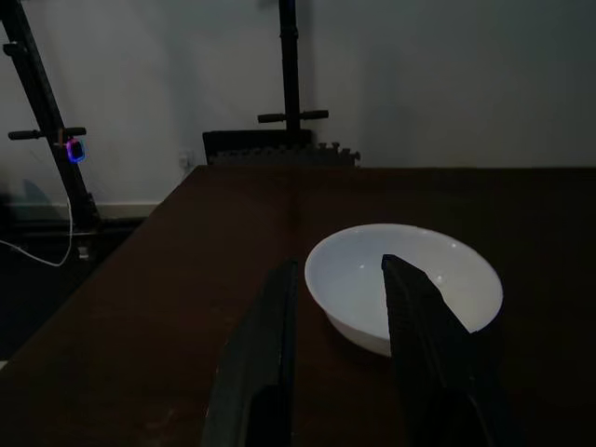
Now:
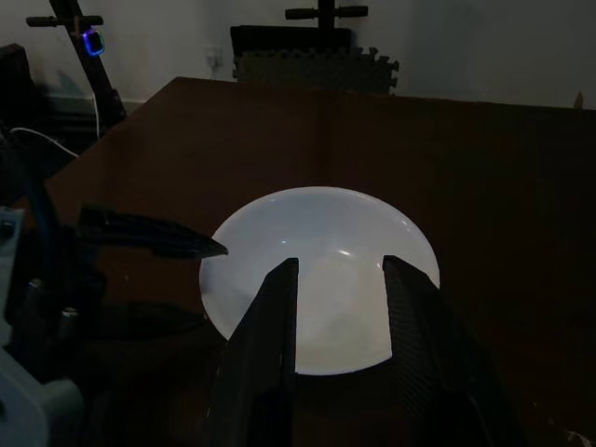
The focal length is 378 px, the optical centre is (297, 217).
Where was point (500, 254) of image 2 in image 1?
[519, 263]
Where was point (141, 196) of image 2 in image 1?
[206, 253]
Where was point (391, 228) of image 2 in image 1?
[439, 248]
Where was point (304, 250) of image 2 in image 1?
[373, 274]
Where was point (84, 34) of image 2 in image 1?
[67, 144]
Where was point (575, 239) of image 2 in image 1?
[566, 249]
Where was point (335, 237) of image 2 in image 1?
hidden
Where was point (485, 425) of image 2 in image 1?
on the gripper
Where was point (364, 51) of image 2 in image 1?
[328, 145]
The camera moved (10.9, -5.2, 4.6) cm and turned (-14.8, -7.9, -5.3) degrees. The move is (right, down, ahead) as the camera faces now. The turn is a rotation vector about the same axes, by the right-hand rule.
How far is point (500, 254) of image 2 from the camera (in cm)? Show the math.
Same point in image 1: (519, 263)
Lens distortion: small
With the camera's turn undone = (519, 263) rotated by (14.8, 7.9, 5.3) degrees = (593, 189)
Disparity in x = 593 − 500 = 93 px
Pixels from centre = 593 − 297 = 296 px
Depth = (focal length × move right − pixels from centre × move ahead) / disparity = (378 × 10.9 − 296 × 4.6) / 93 = (4120.2 − 1361.6) / 93 = 2758.6 / 93 = 29.7 cm
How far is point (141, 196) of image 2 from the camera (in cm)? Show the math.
Same point in image 1: (206, 253)
Lens distortion: small
With the camera's turn undone = (206, 253) rotated by (14.8, 7.9, 5.3) degrees = (261, 149)
Disparity in x = 261 − 141 = 120 px
Pixels from centre = 261 − 297 = -36 px
Depth = (focal length × move right − pixels from centre × move ahead) / disparity = (378 × 10.9 − (-36) × 4.6) / 120 = (4120.2 − (-165.6)) / 120 = 4285.8 / 120 = 35.7 cm
